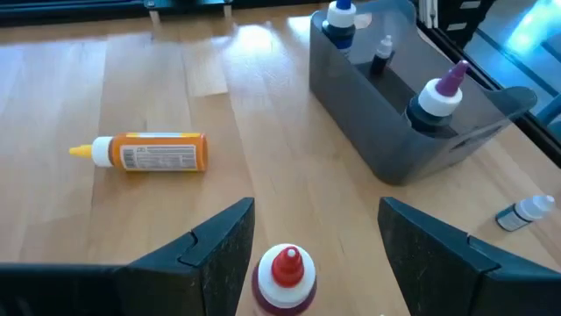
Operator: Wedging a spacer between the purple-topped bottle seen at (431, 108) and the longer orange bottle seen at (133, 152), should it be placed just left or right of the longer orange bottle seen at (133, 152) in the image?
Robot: Right.
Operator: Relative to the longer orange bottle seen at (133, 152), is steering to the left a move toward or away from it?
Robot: Toward.
